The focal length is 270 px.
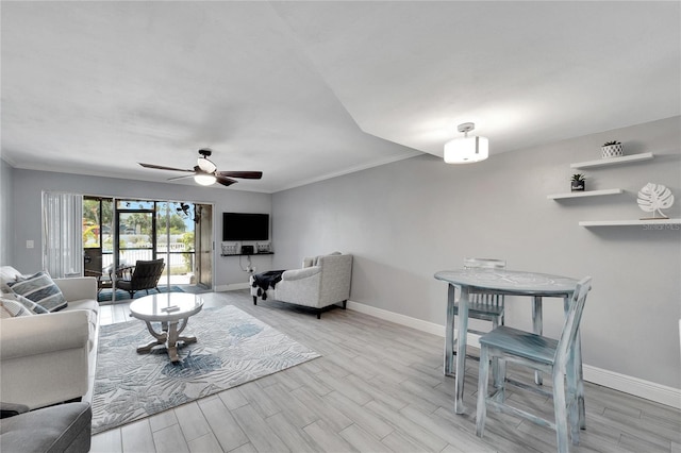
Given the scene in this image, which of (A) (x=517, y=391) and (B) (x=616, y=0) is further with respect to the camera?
(A) (x=517, y=391)

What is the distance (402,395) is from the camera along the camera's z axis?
2285 millimetres

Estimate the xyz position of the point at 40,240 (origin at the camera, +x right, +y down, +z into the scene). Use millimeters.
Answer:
(-5031, 241, 4574)

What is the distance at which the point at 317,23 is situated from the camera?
1.24 m

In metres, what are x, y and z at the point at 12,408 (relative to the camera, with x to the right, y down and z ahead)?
(-1.54, 0.85, 1.28)

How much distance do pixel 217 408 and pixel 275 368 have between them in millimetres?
686

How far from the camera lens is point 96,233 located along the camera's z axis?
599 centimetres

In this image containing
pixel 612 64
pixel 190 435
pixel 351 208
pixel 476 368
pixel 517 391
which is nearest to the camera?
pixel 612 64

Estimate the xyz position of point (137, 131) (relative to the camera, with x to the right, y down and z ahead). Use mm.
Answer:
(-2273, -1068, 3055)

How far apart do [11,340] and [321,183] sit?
4483 mm

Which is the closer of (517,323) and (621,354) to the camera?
(621,354)

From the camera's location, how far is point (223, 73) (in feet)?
6.39

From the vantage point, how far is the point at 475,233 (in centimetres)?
330

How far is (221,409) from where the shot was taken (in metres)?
2.09

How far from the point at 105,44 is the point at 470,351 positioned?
164 inches

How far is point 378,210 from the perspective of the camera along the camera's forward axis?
175 inches

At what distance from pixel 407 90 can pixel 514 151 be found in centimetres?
189

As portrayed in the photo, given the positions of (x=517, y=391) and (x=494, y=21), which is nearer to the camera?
(x=494, y=21)

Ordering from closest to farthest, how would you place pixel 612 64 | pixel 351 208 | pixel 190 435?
pixel 612 64 < pixel 190 435 < pixel 351 208

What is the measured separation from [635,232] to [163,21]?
375 centimetres

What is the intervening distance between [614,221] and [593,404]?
58.9 inches

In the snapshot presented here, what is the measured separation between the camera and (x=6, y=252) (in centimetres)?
411

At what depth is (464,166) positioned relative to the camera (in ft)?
11.2
